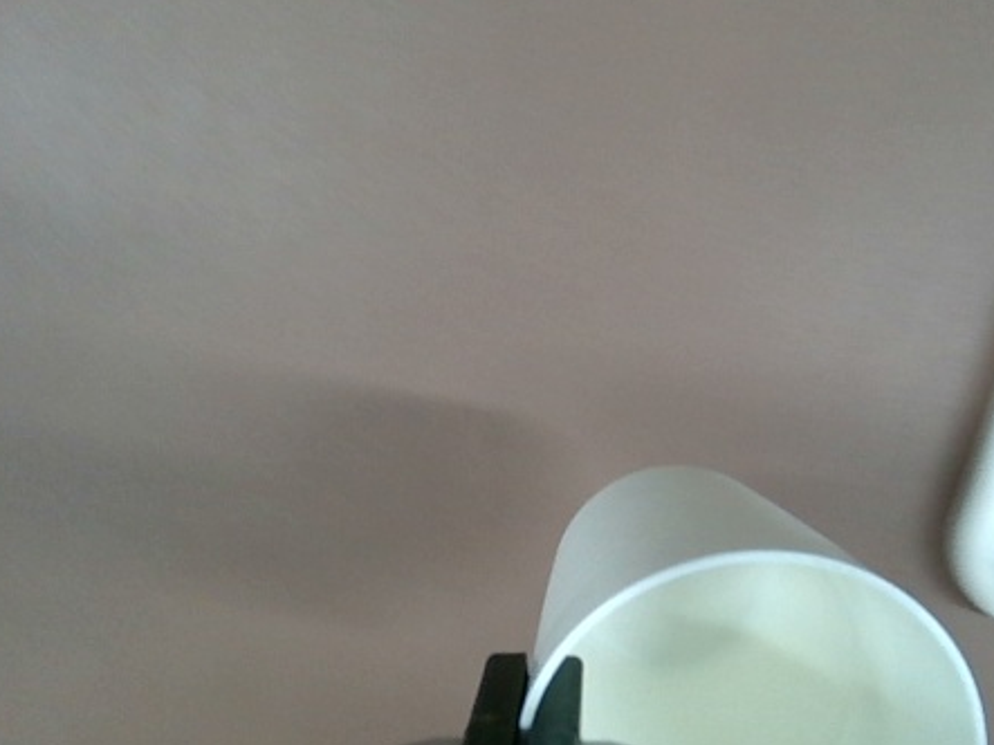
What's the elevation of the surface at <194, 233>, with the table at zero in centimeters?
0.0 centimeters

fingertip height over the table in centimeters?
13.9 centimeters

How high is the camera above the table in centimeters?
29.3 centimeters

